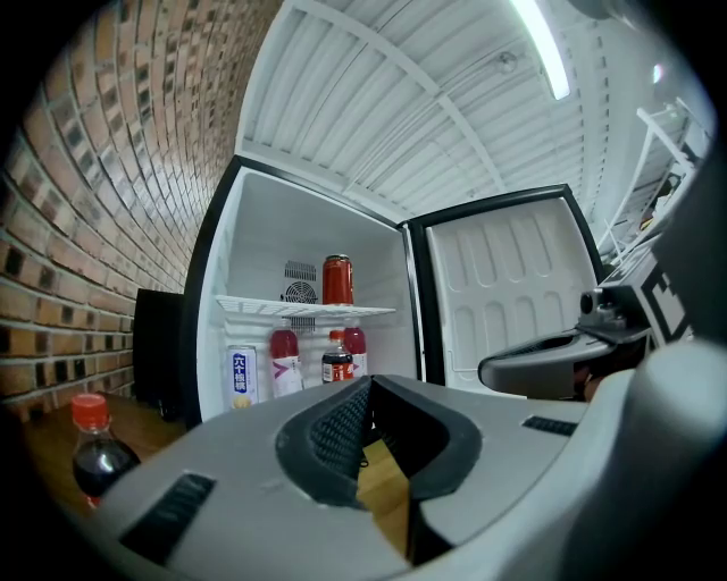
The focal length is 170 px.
<question>Can you see whether the surface at x=444, y=167 or the surface at x=436, y=350 is farther from the camera?</question>
<answer>The surface at x=444, y=167</answer>
<question>Can you see whether the surface at x=519, y=229 or the surface at x=354, y=245 is farther from the camera?</question>
<answer>The surface at x=354, y=245</answer>
<question>Can you see whether the surface at x=277, y=139 or the surface at x=404, y=162 is farther from the camera?</question>
<answer>The surface at x=404, y=162</answer>
<question>Does the gap between the lens and the surface at x=353, y=305 exceed 20 centimetres?</question>
<answer>Yes</answer>
<question>How far would I have to move to get from the surface at x=404, y=162 to the surface at x=436, y=350 in a straight line? In cm, please.</question>
<answer>209.8 centimetres</answer>
